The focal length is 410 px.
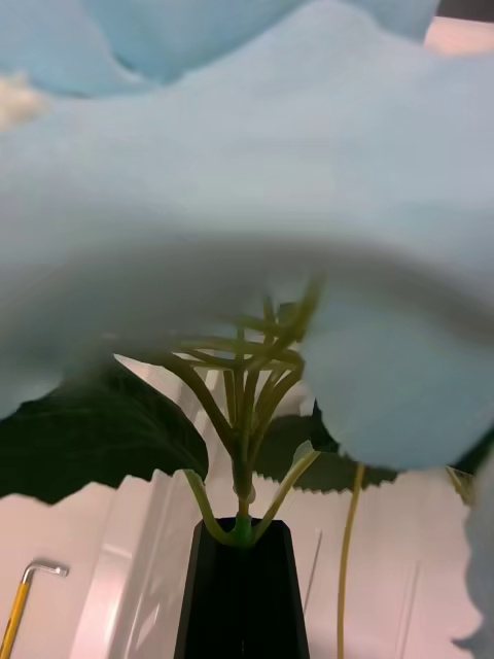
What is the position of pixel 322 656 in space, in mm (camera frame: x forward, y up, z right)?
(245, -201, 48)

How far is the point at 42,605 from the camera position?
27.0cm

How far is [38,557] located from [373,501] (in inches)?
9.06

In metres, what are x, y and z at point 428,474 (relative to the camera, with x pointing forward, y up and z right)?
(0.255, -0.092, 0.117)

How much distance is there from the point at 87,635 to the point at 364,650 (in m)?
0.176

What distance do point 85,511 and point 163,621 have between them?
87 mm

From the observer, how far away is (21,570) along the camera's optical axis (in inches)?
10.84

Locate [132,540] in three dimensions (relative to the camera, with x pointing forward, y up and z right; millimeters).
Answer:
(270, -142, -76)

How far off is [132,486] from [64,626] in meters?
0.101

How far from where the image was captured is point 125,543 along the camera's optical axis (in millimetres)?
270

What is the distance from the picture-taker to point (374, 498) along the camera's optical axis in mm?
256

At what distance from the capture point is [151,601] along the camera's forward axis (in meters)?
0.262

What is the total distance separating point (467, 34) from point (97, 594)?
0.490 metres

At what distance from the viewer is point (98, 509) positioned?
10.89 inches

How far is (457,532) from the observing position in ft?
0.815

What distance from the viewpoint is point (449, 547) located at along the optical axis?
0.812ft

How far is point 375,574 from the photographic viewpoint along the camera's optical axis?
249 millimetres

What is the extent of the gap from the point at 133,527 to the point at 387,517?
16.7cm
